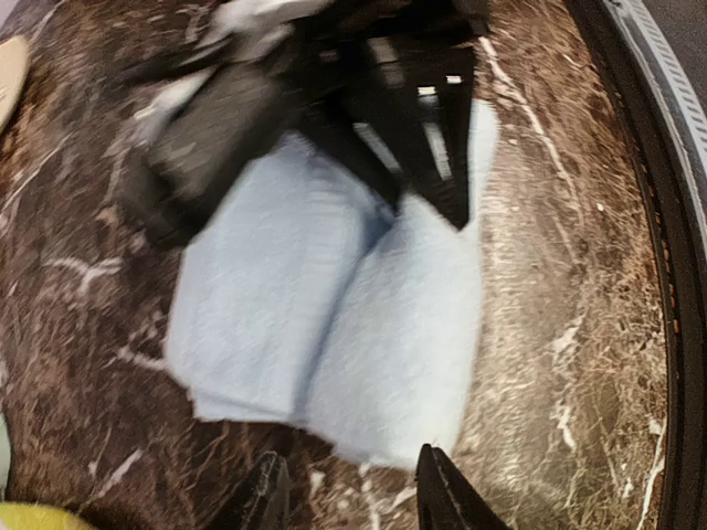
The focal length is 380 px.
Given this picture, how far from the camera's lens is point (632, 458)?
6.34 inches

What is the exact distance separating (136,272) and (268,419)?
0.118 m

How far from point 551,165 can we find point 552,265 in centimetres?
6.7

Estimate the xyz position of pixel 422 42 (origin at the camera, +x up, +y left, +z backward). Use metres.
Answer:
(0.080, -0.028, -0.118)

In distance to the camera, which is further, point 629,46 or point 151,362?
point 629,46

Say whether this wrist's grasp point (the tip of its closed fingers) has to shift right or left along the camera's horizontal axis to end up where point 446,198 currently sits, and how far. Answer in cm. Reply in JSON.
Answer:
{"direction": "right", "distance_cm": 3.9}

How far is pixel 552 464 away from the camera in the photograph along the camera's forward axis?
0.166m

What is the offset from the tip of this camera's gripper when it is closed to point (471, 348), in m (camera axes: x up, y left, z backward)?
(0.023, -0.045, -0.043)

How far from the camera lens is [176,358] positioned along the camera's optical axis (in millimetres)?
173

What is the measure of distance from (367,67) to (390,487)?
18.4 centimetres

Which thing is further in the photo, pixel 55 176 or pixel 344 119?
pixel 55 176

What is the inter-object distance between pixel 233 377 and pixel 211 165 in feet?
0.383

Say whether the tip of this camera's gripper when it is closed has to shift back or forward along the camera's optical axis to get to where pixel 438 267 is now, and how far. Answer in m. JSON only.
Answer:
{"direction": "forward", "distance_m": 0.045}

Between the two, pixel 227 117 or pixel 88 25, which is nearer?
pixel 227 117

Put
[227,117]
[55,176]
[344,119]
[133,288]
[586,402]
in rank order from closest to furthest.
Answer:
[227,117], [344,119], [586,402], [133,288], [55,176]

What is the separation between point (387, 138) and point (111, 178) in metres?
0.198

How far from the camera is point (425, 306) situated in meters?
0.132

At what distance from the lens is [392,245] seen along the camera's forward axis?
0.481 feet

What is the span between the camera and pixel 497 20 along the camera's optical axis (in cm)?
24.5

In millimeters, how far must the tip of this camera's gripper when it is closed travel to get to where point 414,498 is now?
103

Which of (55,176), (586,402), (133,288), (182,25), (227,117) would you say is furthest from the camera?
(182,25)

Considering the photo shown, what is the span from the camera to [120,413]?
0.181 metres

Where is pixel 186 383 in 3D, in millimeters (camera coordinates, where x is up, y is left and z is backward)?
(-58, 78, -171)

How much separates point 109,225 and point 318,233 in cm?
14.1

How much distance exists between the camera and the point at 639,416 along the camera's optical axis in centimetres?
16.7

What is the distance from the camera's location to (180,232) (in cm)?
8.2

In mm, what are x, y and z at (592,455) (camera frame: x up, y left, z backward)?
(-107, -141, -165)
